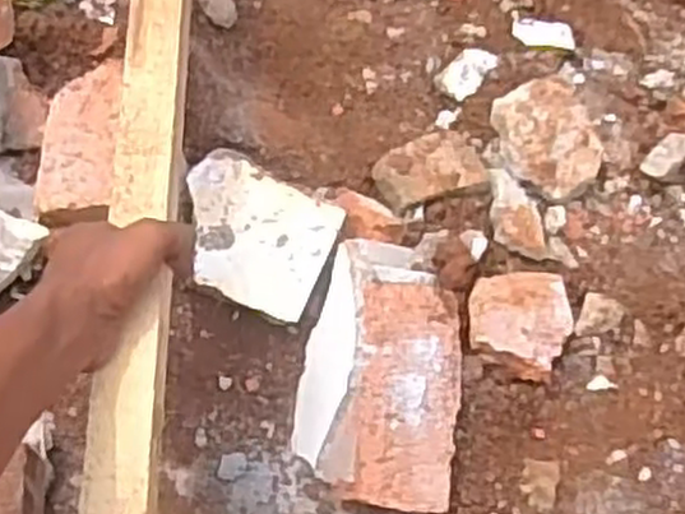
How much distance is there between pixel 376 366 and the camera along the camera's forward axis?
0.714 metres

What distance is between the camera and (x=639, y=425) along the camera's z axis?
0.800 m

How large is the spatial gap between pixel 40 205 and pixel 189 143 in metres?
0.131

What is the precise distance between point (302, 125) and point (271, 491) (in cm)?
30.6

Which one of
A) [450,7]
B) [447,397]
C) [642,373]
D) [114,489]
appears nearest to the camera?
[114,489]

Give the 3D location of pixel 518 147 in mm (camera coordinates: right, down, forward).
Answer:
(146, -93, 840)

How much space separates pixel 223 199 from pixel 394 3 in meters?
0.277

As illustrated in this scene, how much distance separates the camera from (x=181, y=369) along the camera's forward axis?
2.538ft

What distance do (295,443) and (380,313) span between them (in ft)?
0.432

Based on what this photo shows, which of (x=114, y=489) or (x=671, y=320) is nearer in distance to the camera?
(x=114, y=489)

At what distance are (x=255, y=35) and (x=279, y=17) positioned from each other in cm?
3.1

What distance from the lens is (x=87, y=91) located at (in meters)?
0.768

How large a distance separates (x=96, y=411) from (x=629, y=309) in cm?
45.5

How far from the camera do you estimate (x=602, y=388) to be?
801 mm

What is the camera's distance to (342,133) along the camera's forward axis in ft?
2.757

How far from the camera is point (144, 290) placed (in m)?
0.585

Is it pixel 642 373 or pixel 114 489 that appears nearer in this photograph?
pixel 114 489

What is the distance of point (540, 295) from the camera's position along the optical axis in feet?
2.549

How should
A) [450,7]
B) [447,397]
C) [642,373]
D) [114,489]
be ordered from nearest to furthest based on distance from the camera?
[114,489], [447,397], [642,373], [450,7]

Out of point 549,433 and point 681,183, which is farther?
point 681,183

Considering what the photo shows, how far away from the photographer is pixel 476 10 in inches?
36.09

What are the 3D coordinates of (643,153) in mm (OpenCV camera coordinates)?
(258, -90, 880)

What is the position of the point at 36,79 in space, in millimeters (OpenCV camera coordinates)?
(-266, -154, 818)
